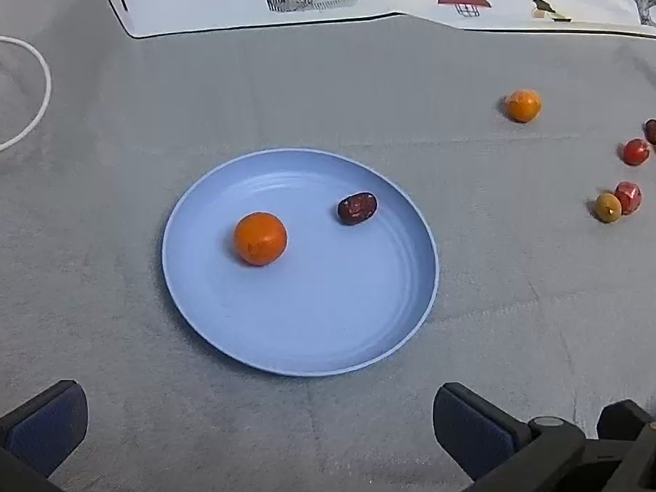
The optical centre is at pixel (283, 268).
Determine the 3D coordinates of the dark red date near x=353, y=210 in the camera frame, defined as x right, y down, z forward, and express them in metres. (0.069, -0.036, 0.409)
